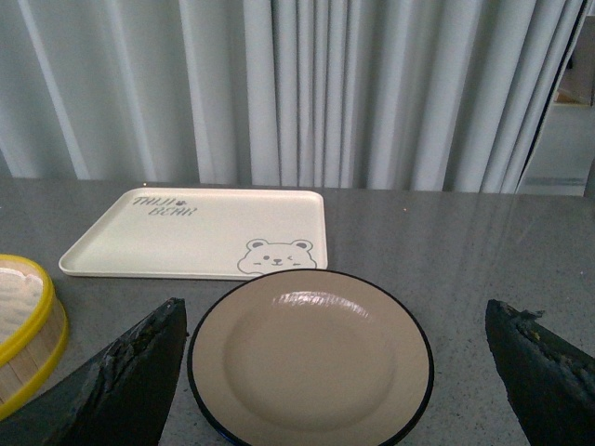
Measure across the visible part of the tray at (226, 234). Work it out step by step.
Physical size ≈ 38.0 cm
Opposite edges: (86, 231), (325, 235)
Size in the image = sqrt((325 - 86)^2 + (235 - 231)^2) = 239 px
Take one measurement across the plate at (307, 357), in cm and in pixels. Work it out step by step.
Physical size ≈ 22.0 cm
Opposite edges: (189, 358), (431, 358)
Size in the image = 431 - 189 = 242 px
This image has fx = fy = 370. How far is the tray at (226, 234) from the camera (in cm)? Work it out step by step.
Depth = focal length * physical size / size in the image = 370 * 38.0 / 239 = 58.8 cm
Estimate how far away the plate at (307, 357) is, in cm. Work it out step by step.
Depth = focal length * physical size / size in the image = 370 * 22.0 / 242 = 33.6 cm
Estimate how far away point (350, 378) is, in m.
0.35
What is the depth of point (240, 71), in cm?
66.9
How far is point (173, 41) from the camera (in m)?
0.66
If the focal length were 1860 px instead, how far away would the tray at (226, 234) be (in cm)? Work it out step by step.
Depth = focal length * physical size / size in the image = 1860 * 38.0 / 239 = 295.7 cm
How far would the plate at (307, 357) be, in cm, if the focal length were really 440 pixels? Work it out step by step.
Depth = focal length * physical size / size in the image = 440 * 22.0 / 242 = 40.0 cm
